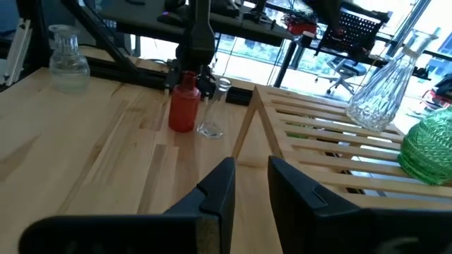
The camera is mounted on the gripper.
Would cropping away the right half of this picture keep the green vase at 426,151 in view?
=> no
Suppose a bug flipped the camera feed horizontally. Would the red vase at 186,96 then show up to the left or right of the green vase at 426,151?
=> right
Which is nearer to bumping into the bottom border of the picture: the green vase at 426,151 or the red vase at 186,96?
=> the green vase
